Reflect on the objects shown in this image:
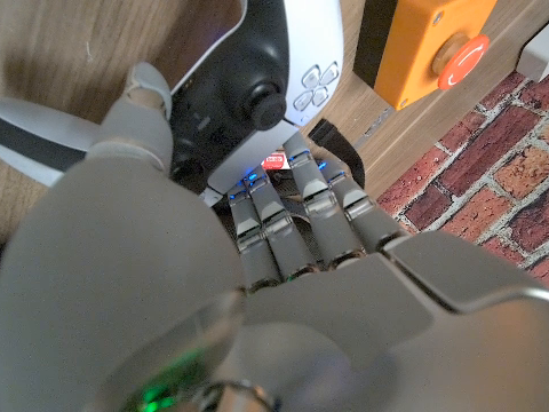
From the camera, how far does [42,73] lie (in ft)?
0.449

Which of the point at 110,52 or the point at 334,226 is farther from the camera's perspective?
the point at 110,52

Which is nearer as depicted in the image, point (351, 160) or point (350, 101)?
point (350, 101)

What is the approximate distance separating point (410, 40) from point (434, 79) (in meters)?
0.052

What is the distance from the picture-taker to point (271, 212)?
0.126 m

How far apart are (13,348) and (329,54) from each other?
0.395 feet

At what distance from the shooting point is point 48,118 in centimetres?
11.0

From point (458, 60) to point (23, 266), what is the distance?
0.826 ft

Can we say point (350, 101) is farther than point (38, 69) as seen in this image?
Yes

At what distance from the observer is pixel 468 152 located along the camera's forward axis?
1.731ft

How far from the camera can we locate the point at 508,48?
1.358 feet

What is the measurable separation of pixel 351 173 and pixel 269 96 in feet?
1.084

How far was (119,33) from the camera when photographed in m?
0.142

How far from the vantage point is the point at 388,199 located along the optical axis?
1.978ft

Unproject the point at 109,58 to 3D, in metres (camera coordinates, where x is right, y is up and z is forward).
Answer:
(-0.095, 0.077, 0.147)

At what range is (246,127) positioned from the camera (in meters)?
0.118

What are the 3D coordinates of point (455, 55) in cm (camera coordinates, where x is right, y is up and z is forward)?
(13.1, 9.9, 18.7)
